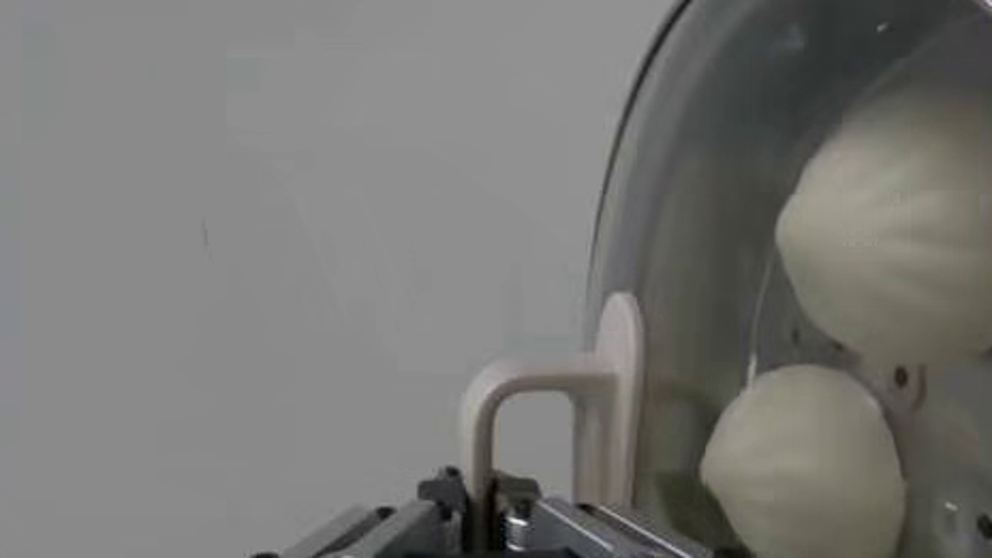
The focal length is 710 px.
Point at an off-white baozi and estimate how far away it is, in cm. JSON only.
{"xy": [800, 460], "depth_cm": 23.5}
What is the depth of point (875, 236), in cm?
18.6
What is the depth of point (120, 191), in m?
0.485
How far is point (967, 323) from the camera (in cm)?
18.3
